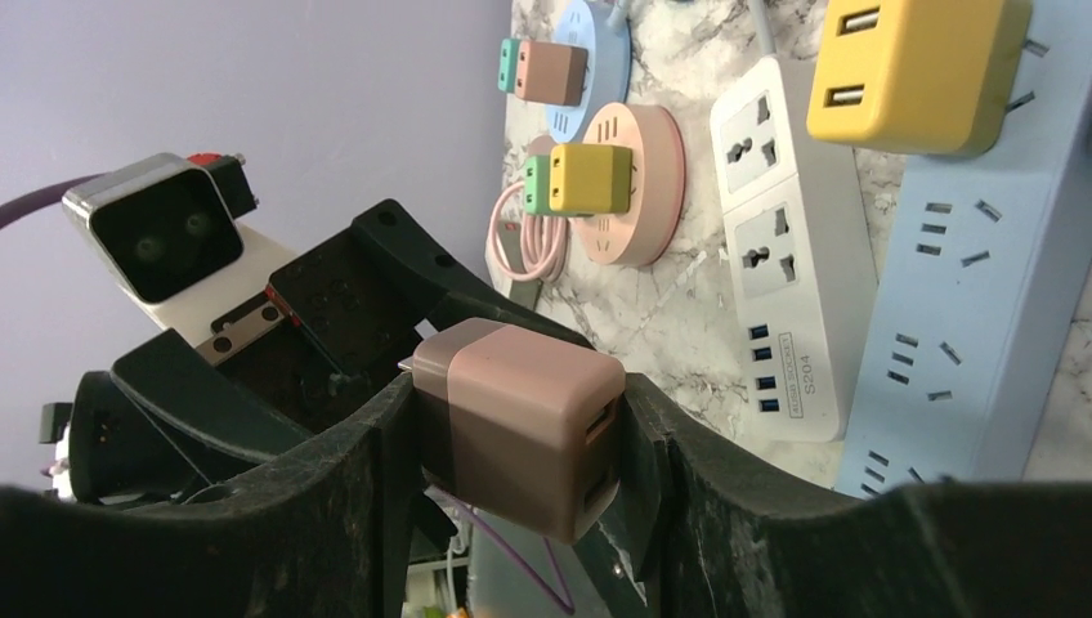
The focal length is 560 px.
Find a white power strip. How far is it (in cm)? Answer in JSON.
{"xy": [786, 174], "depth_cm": 22.1}
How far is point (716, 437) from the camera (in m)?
0.093
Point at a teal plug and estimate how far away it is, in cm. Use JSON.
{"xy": [510, 45], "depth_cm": 43.3}
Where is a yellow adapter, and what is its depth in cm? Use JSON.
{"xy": [920, 57], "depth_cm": 13.3}
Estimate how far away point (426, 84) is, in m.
0.717
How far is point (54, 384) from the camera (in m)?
0.674
